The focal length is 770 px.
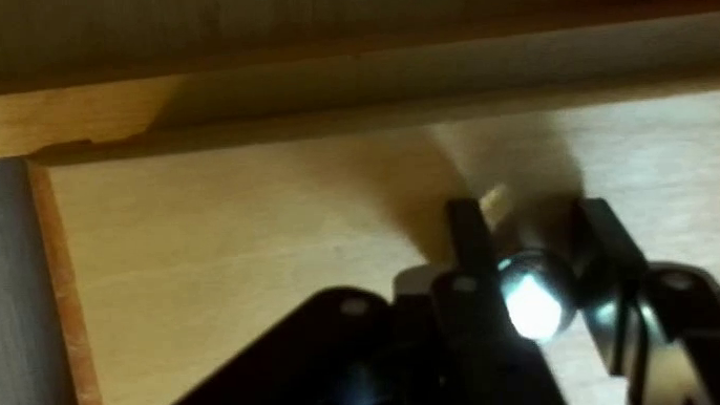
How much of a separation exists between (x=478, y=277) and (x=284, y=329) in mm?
34

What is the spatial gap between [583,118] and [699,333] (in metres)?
0.078

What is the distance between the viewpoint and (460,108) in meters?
0.176

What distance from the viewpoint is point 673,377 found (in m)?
0.109

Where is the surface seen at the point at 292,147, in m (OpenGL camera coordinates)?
(-0.015, 0.013, -0.176)

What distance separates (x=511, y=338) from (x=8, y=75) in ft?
1.070

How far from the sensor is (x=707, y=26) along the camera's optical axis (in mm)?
209

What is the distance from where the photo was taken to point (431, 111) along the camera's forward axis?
0.177 metres

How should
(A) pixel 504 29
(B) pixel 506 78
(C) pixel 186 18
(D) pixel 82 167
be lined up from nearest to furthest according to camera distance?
1. (D) pixel 82 167
2. (B) pixel 506 78
3. (A) pixel 504 29
4. (C) pixel 186 18

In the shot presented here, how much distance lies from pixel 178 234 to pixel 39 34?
226mm

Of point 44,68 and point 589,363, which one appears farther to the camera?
point 44,68

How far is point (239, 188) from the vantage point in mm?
177

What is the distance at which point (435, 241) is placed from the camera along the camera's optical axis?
18.2 cm

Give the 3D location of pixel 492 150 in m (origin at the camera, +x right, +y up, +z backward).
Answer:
(0.031, 0.012, -0.176)

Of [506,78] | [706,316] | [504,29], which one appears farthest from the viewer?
[504,29]

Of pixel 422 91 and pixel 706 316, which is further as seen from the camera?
pixel 422 91

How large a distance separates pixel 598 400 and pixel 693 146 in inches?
2.61

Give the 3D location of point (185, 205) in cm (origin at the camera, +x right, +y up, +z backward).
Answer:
(-3.9, 0.0, -17.6)

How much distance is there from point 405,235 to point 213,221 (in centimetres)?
4.4

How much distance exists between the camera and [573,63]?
0.212 meters

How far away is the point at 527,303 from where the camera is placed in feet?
0.544

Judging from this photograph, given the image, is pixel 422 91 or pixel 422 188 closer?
pixel 422 188

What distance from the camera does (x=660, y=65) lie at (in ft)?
0.691
